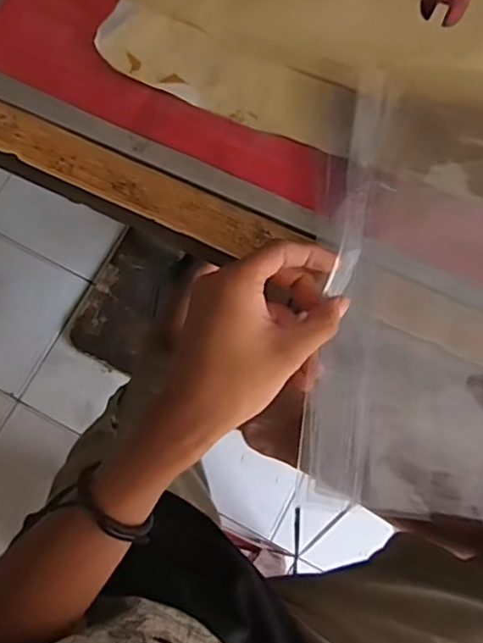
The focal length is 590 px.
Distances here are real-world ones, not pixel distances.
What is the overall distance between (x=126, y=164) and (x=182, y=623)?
326 mm

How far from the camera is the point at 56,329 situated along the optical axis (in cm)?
124.6

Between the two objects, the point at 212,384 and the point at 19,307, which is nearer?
the point at 212,384

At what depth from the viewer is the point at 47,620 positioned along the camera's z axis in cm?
34.9

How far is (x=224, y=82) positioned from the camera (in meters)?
0.424

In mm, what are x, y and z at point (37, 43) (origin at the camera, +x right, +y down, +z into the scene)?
(-142, -193, 419)

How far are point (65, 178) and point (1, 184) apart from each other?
1019 mm

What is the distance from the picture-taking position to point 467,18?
44.3 centimetres

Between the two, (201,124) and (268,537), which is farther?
(268,537)

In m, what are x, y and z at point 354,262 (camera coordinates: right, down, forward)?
(0.071, -0.037, 0.385)

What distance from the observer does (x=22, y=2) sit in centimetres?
43.0

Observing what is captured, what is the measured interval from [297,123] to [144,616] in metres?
0.350

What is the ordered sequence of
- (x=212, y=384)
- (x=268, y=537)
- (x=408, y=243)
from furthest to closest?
(x=268, y=537)
(x=408, y=243)
(x=212, y=384)

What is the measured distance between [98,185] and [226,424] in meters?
0.189

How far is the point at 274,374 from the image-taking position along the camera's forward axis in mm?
331

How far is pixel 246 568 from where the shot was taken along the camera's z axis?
51.7 cm

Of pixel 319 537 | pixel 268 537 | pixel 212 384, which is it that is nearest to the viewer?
pixel 212 384

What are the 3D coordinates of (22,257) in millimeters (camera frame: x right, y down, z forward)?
(-478, -138, 1277)

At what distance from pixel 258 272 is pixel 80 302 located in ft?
3.233

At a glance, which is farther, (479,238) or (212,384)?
(479,238)

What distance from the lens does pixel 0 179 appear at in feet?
4.291

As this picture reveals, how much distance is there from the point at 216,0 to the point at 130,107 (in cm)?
10.7

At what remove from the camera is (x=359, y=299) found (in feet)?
1.266
